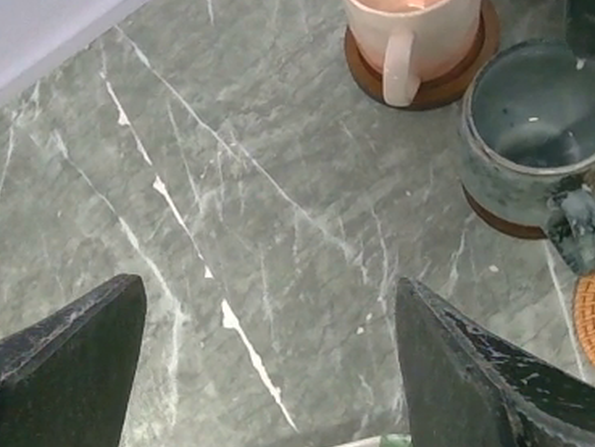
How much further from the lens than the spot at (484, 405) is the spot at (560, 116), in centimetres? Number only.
31.4

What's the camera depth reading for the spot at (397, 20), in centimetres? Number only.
36.2

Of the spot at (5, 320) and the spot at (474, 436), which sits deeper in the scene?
spot at (5, 320)

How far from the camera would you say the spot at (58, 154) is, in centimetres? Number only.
52.2

